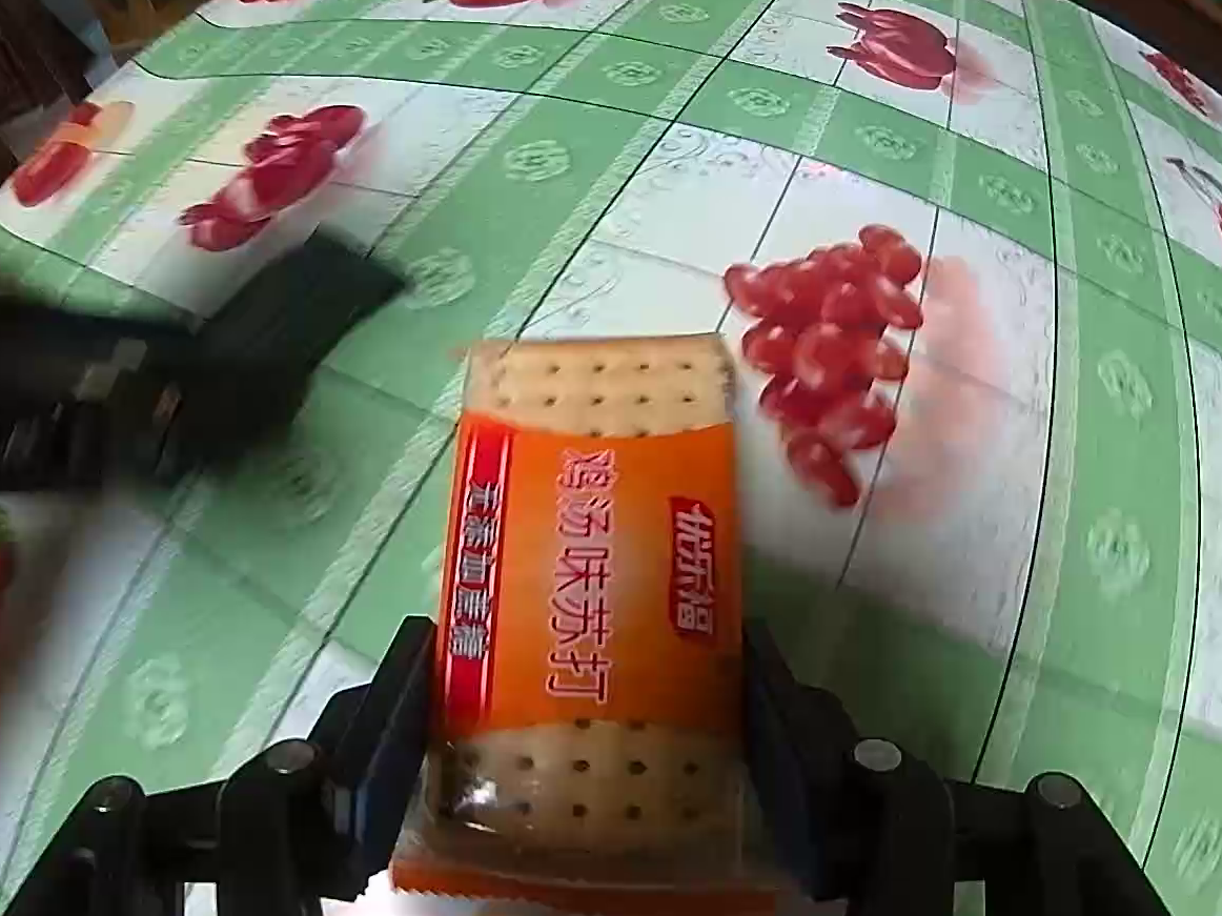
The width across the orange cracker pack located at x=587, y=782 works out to 5.2 cm.
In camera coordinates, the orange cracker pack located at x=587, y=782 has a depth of 9.3 cm.
